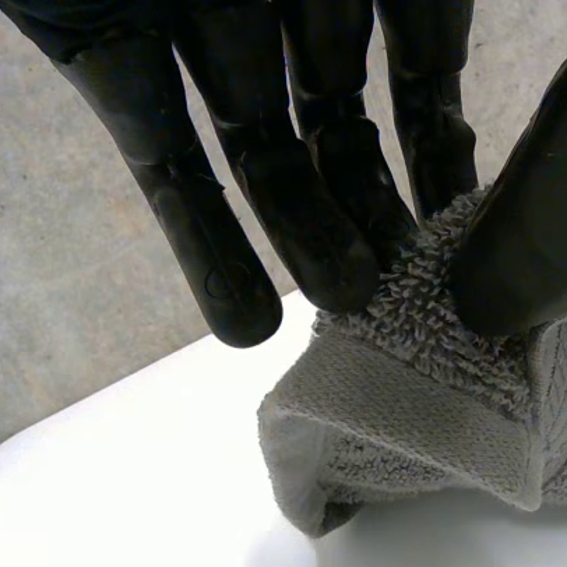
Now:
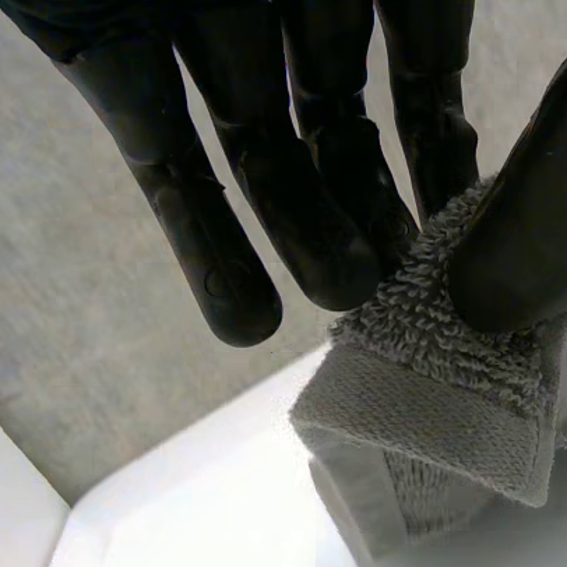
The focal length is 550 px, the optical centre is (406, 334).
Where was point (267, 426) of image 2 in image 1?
[198, 394]
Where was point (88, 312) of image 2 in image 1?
out of view
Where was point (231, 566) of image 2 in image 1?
out of view
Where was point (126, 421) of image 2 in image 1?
[42, 370]
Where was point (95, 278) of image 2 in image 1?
[3, 201]
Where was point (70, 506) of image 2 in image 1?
out of view
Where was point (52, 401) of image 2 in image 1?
out of view
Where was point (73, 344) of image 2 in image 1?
out of view
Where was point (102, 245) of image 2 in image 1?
[12, 161]
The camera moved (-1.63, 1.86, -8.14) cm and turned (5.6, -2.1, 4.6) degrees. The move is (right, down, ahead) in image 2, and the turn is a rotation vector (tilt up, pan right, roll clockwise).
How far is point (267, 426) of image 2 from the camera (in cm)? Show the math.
In image 1: (198, 394)
Lens distortion: small
Corrected for the turn = (198, 394) rotated by (-5.6, 2.1, -4.6) degrees = (225, 464)
Shift in x = 225 − 267 = -42 px
Pixels from centre = 225 − 406 = -181 px
Depth = (focal length × move right − pixels from centre × move ahead) ÷ shift = (550 × (-1.63) − (-181) × (-8.14)) ÷ (-42) = (-896.5 − 1473.34) ÷ (-42) = -2369.84 ÷ (-42) = 56.4 cm
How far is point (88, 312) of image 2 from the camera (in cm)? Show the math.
In image 1: out of view, so can't triangulate
Depth by eye ≈ 62.3 cm
